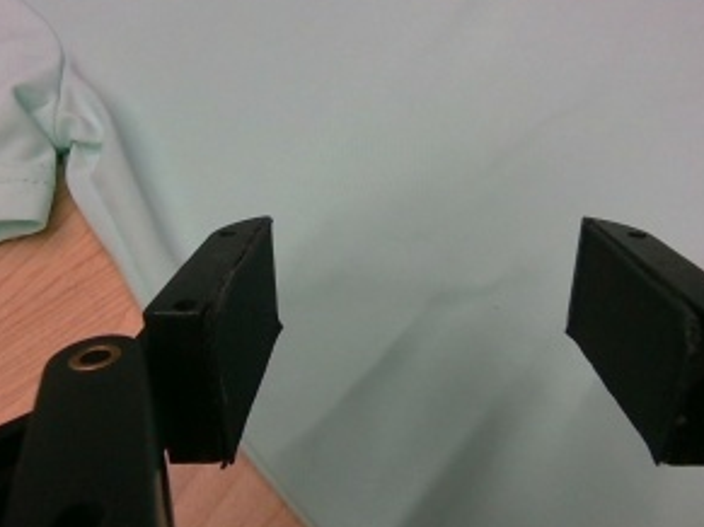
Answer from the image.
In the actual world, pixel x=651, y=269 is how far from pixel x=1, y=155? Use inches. 7.7 inches
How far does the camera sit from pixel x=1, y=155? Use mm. 181 millimeters
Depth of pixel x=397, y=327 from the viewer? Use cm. 13.8 centimeters
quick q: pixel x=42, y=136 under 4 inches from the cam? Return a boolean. False
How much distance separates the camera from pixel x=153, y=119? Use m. 0.182 meters
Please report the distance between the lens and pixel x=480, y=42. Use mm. 183 millimeters
